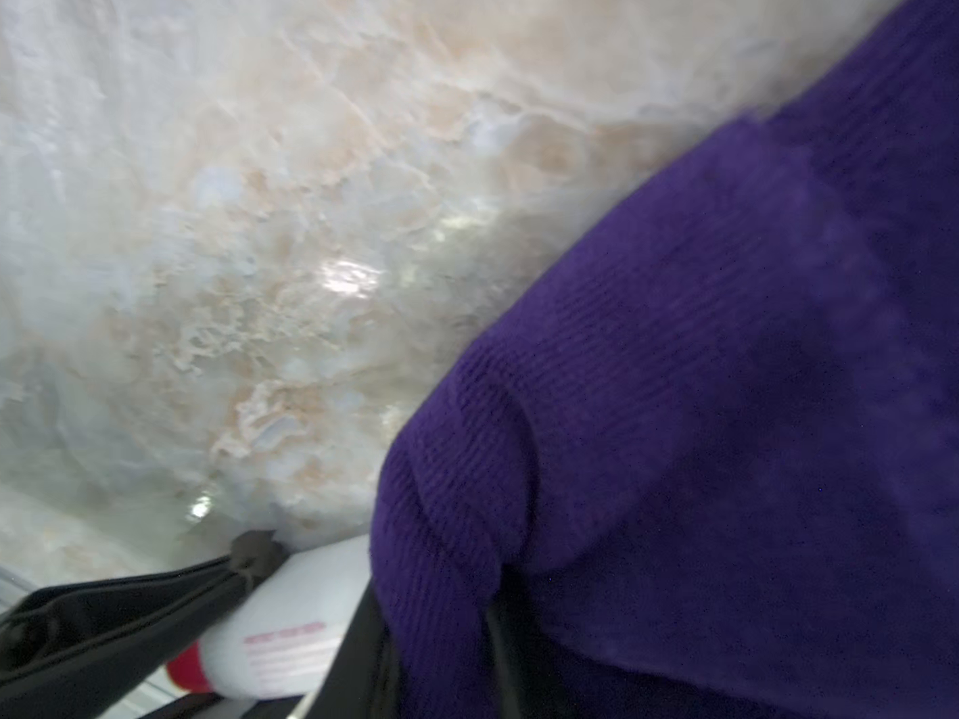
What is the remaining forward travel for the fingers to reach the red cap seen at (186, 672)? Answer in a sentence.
Projected onto the approach axis, the distance from the fingertips to the red cap seen at (186, 672) comes to 12 mm.
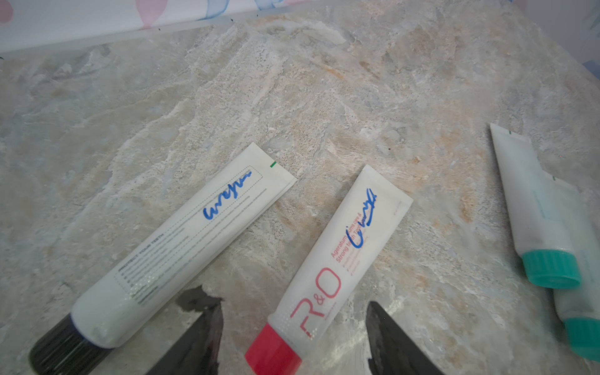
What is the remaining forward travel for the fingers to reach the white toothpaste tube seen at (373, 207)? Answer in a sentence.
Projected onto the approach axis, the distance from the fingertips to the white toothpaste tube seen at (373, 207) comes to 77 mm.
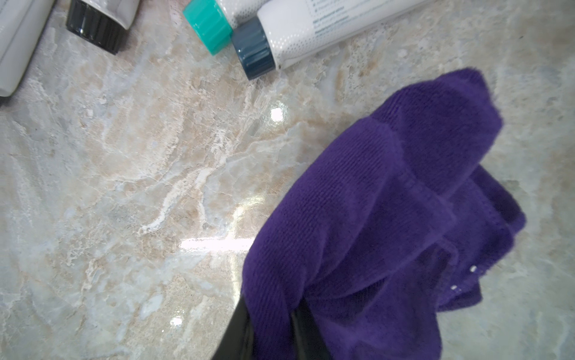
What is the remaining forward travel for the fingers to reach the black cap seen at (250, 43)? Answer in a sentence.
Projected onto the approach axis, the distance from the fingertips to the black cap seen at (250, 43) comes to 73 mm.
